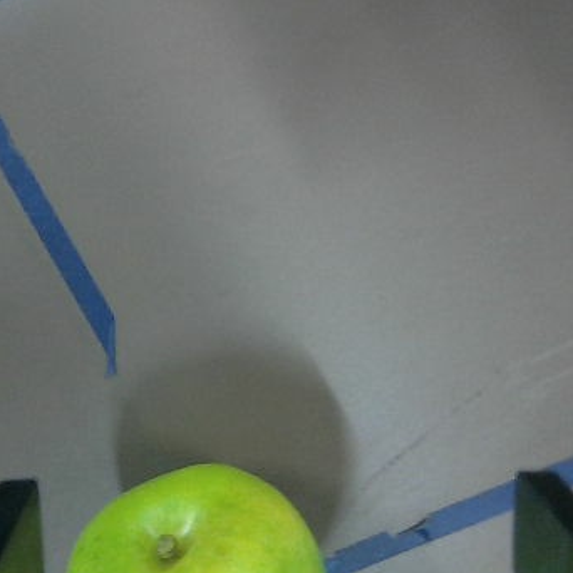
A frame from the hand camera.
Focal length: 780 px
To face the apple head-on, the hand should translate 1.6 cm left and 4.7 cm down.
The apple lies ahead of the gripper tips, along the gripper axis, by 6.6 cm.
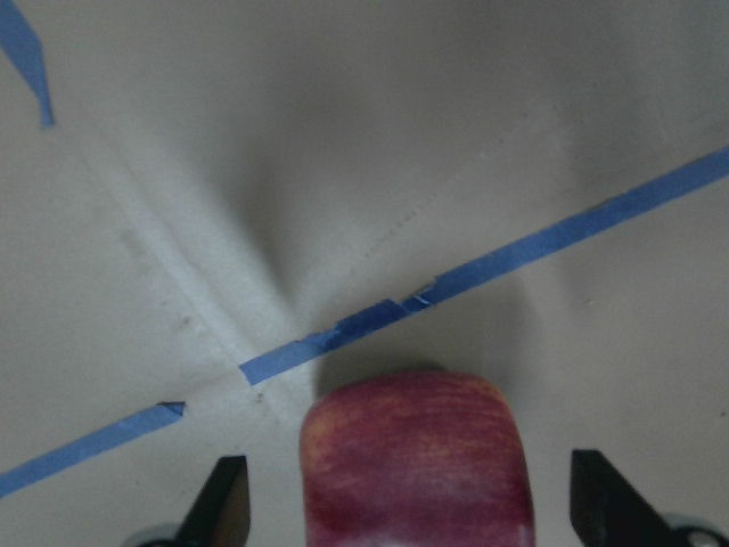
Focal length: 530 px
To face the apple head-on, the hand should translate 0.1 cm right and 0.6 cm up.
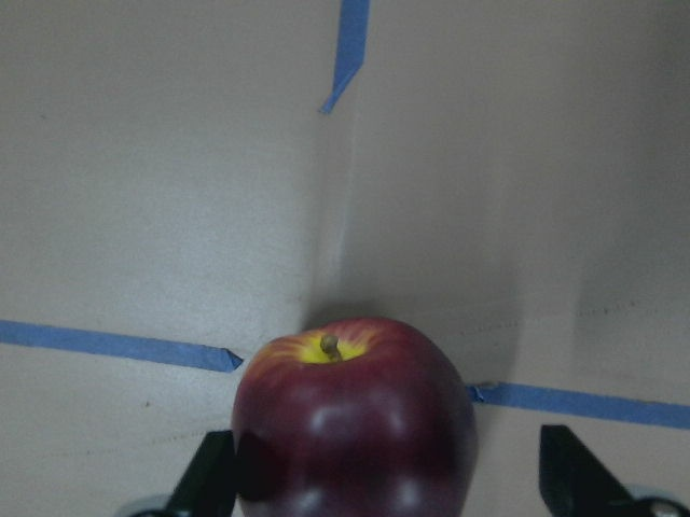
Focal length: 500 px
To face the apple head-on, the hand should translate 1.0 cm left and 1.8 cm up.
